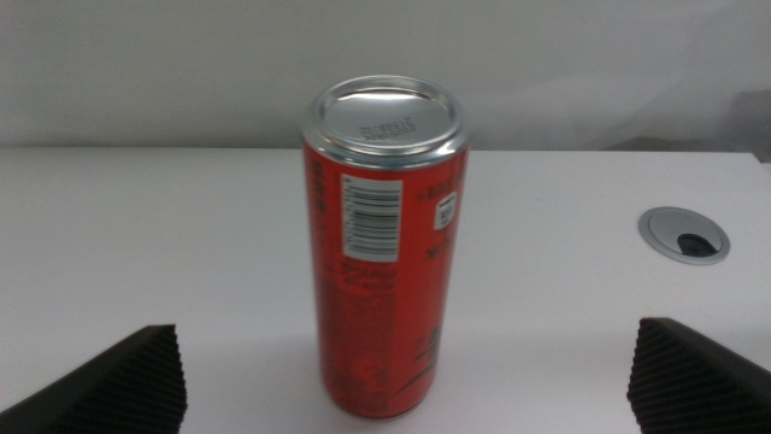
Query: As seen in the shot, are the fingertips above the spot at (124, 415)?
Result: yes
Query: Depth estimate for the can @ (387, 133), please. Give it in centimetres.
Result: 15.9
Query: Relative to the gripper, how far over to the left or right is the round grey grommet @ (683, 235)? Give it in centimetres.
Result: right: 18.2
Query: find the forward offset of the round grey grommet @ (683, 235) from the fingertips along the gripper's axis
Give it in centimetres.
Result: 22.3
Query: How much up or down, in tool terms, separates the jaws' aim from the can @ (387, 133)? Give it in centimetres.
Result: up: 4.0
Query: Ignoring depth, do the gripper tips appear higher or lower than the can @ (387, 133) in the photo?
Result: lower
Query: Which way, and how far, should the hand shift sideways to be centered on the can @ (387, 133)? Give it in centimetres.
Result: left: 0.5
